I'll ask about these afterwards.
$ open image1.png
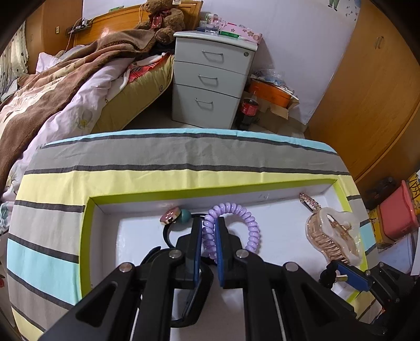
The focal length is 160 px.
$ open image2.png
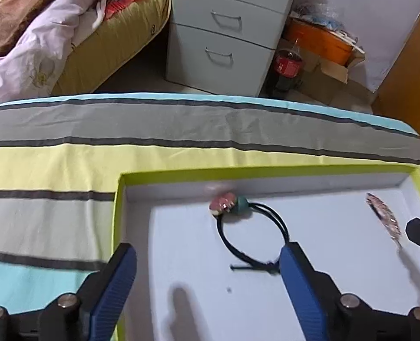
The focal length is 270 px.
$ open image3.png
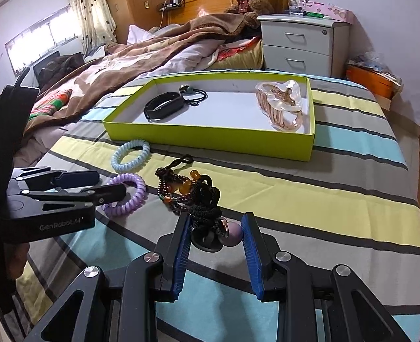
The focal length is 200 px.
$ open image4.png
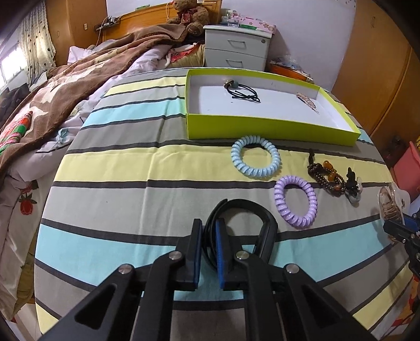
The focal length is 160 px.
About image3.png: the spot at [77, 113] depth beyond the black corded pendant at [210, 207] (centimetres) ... 45.0
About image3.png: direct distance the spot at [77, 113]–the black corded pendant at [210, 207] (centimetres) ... 67.8
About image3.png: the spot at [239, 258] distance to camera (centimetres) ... 13.5
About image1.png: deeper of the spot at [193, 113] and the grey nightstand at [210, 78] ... spot at [193, 113]
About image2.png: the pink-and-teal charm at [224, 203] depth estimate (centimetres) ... 17.8
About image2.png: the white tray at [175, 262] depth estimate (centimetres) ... 16.0
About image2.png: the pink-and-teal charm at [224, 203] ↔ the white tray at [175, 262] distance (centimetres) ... 5.1
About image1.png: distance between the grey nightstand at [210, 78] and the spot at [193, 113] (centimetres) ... 25.1
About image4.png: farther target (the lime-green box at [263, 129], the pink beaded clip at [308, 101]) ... pink beaded clip
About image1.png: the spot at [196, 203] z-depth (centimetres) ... 13.7
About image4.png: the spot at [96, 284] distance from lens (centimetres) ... 8.5
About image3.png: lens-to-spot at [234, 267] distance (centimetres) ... 13.1
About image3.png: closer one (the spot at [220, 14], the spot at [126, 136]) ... spot at [126, 136]
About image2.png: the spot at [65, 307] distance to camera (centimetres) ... 6.7
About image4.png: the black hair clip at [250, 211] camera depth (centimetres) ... 13.4
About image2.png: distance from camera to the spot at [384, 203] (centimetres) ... 21.7
